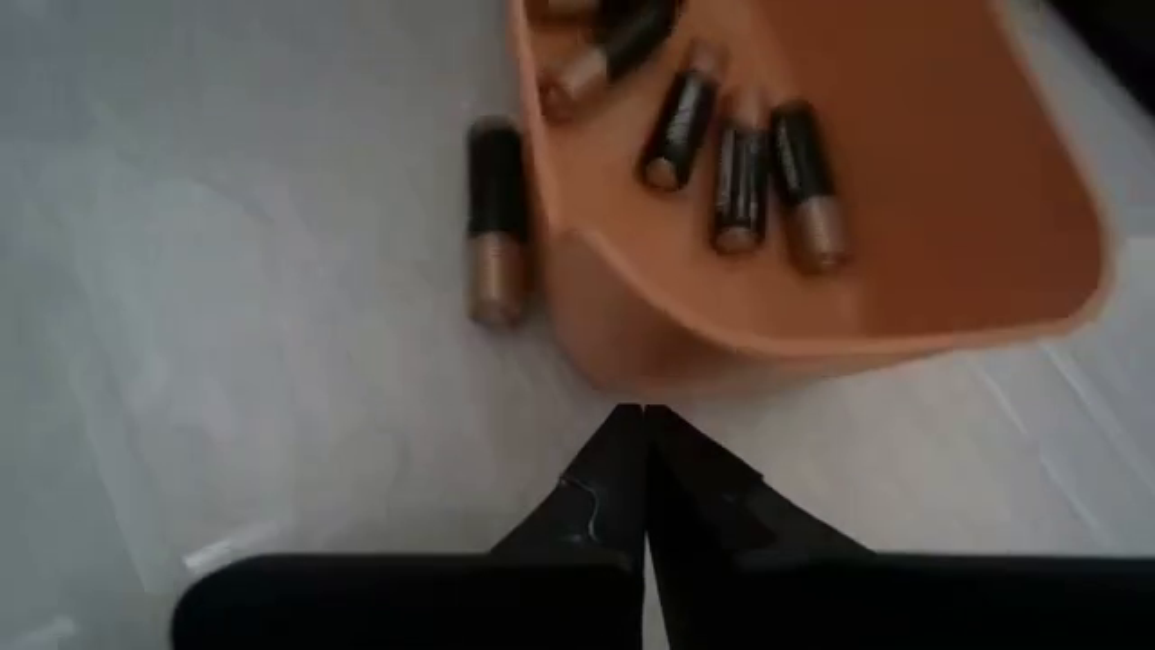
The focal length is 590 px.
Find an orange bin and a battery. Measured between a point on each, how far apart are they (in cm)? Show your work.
Orange bin: at (977, 271), depth ≈ 13.8 cm
Battery: at (675, 141), depth ≈ 15.8 cm
Difference in the image plane ≈ 7.7 cm
Depth difference = 15.8 - 13.8 = 2.0 cm
Straight-line distance = sqrt(difference in the image plane^2 + depth difference^2) = sqrt(7.7^2 + 2.0^2) = 8.0 cm
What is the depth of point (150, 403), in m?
0.117
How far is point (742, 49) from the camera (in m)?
0.188
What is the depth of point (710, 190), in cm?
16.7
